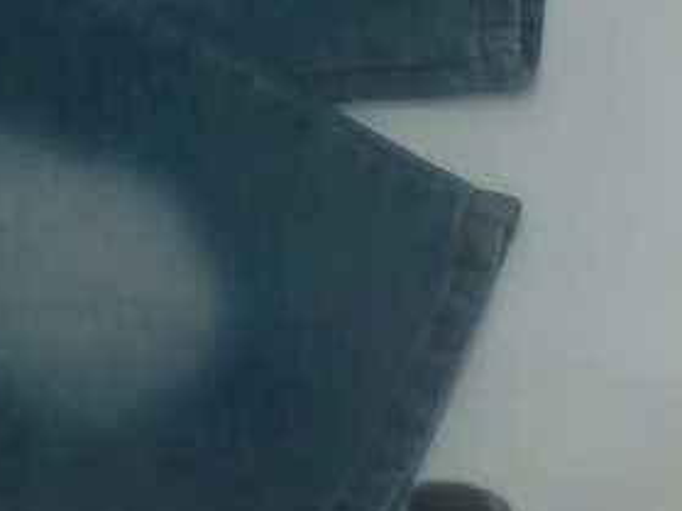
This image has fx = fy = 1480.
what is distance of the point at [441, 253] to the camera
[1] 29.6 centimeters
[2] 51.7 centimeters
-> 2
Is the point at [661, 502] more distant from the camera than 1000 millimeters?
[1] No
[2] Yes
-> 1
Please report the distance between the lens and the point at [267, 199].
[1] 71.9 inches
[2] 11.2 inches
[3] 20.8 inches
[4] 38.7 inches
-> 3
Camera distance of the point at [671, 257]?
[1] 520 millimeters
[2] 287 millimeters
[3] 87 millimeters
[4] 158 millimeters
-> 1
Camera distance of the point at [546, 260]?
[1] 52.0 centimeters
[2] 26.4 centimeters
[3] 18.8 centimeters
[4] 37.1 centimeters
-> 1
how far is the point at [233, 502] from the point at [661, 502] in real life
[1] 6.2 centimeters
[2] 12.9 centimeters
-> 2
